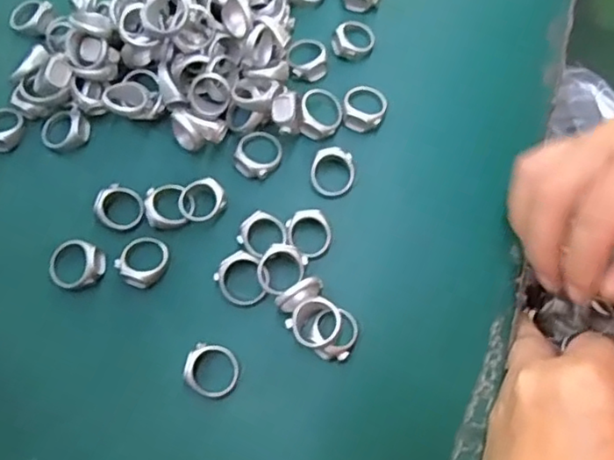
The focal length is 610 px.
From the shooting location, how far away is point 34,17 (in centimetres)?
34.2

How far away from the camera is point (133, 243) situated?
0.307 m

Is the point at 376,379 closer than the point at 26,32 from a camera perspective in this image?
Yes

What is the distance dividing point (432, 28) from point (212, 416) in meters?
0.246

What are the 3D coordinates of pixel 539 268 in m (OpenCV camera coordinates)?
(0.109, 0.018, 0.285)

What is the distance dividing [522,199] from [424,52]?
0.113 metres

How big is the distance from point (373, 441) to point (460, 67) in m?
0.209

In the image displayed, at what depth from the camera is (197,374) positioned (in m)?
0.284

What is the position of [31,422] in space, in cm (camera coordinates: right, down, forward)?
(-13.0, 9.1, 28.6)

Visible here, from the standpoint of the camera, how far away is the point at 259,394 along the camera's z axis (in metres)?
0.287

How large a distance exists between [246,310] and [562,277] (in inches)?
5.81

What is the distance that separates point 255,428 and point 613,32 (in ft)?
4.101

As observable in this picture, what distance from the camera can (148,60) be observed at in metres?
0.331

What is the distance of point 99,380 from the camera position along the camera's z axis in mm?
292

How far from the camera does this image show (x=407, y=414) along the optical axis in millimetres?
285

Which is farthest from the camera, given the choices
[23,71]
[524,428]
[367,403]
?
[23,71]

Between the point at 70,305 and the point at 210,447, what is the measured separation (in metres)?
0.097

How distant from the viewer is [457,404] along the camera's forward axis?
28.7cm

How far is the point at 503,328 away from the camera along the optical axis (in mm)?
297

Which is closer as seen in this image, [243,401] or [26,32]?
[243,401]

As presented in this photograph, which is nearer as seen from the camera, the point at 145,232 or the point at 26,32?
the point at 145,232

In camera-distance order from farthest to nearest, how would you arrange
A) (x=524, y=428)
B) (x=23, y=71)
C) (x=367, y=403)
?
(x=23, y=71) → (x=367, y=403) → (x=524, y=428)

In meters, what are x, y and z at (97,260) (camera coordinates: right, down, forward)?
(-0.105, 0.015, 0.304)
